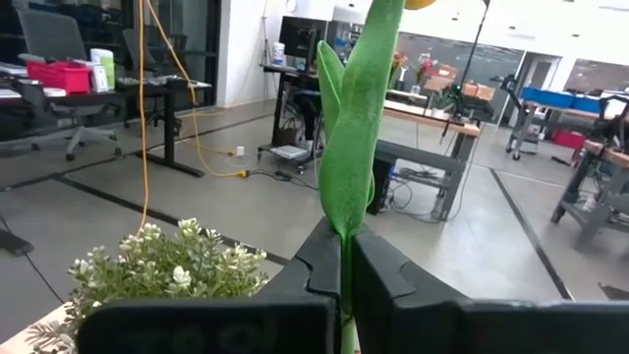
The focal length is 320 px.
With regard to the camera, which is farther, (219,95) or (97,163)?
(219,95)

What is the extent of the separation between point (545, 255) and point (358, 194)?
311.1cm

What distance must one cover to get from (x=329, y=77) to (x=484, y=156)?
5.574 m

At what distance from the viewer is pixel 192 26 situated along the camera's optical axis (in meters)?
4.772

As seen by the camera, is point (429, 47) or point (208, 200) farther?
point (429, 47)

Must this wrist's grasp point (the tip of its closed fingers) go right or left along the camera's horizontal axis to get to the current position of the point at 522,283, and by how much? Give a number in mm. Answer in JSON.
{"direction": "right", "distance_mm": 1386}

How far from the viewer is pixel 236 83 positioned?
219.23 inches

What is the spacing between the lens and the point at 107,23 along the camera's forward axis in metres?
3.242

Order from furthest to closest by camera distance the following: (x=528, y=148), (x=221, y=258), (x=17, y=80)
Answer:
(x=528, y=148), (x=17, y=80), (x=221, y=258)

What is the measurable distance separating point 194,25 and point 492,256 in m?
4.953

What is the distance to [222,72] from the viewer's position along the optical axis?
17.622ft

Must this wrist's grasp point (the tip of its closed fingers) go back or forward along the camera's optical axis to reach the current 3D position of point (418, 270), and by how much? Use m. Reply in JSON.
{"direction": "back", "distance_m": 0.040}

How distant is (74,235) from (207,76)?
4.069m

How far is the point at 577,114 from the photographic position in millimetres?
4686

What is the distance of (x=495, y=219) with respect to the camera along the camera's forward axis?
300.4 cm

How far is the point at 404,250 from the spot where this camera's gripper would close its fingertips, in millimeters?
2341

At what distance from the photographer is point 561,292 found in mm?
2111

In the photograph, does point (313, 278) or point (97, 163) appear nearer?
point (313, 278)

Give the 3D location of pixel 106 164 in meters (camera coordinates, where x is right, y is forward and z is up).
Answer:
(-1.858, 2.794, 0.132)

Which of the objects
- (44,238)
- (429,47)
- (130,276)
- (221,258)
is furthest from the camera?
(429,47)

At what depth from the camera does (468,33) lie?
4.610 m

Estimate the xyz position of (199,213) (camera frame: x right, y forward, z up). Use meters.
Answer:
(-0.856, 2.316, -0.249)

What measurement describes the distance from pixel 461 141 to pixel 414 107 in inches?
19.22

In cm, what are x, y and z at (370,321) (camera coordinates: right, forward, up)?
(1.2, 7.3, -3.3)

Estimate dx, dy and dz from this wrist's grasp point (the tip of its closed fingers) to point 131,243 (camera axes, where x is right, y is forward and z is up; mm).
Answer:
(-146, 122, -28)

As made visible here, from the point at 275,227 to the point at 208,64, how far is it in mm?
4029

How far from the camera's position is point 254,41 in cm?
553.8
